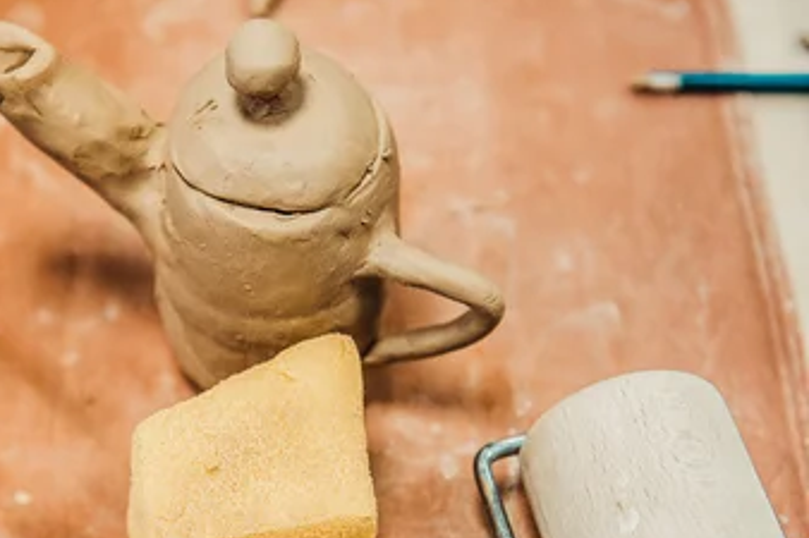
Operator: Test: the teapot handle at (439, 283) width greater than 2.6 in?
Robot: No.
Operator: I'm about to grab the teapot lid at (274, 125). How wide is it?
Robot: About 2.2 in.
